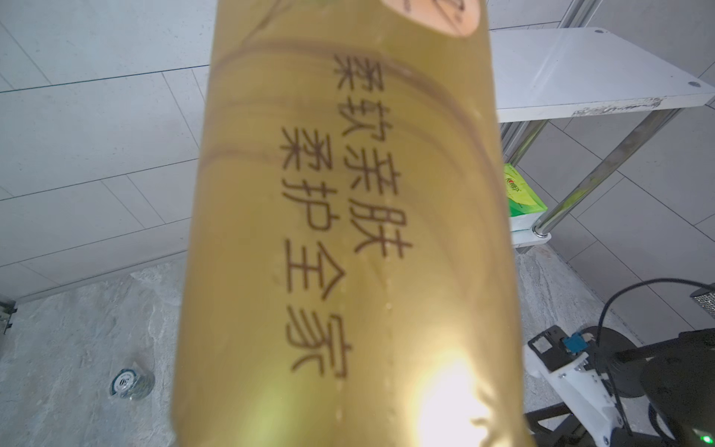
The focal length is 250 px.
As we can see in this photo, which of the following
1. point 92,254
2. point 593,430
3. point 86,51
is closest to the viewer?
point 593,430

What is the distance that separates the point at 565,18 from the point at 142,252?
36.51 inches

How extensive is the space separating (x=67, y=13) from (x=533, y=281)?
2.743 feet

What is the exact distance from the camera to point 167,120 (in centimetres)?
41.8

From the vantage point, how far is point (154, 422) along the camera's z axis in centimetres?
37.9

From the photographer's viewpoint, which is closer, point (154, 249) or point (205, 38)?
point (205, 38)

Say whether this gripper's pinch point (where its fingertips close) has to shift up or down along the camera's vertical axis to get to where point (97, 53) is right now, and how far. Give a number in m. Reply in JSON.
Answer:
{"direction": "up", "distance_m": 0.272}

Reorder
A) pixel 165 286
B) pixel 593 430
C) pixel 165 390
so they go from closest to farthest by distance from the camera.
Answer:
1. pixel 593 430
2. pixel 165 390
3. pixel 165 286

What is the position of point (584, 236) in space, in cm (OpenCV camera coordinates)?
(57.1, 1.1, 60.6)

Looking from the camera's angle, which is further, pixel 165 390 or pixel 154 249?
pixel 154 249

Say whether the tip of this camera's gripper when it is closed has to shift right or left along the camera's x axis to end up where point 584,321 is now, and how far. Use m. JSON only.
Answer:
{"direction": "right", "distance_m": 0.462}

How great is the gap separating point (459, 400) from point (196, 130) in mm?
529

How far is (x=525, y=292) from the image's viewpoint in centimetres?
51.4

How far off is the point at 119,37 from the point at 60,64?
8.7 centimetres

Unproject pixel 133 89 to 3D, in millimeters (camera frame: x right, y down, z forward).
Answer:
(-322, -199, 372)

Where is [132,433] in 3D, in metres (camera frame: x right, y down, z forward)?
(-0.324, 0.282, 0.371)

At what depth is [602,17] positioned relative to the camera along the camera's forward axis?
1.543 feet

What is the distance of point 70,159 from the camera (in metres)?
0.421

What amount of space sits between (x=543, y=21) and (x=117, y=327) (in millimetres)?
922

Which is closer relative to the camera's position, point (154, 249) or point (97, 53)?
point (97, 53)

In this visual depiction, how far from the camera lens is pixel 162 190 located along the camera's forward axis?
51.5 centimetres

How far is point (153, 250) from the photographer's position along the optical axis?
0.532m

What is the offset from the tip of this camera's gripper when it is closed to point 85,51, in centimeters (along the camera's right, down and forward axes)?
(-34.6, -27.2, 23.2)

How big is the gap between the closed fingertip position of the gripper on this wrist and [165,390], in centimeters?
46.7

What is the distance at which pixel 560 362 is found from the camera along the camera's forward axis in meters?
0.251

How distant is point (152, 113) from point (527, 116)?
53.1cm

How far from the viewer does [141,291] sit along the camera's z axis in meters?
0.483
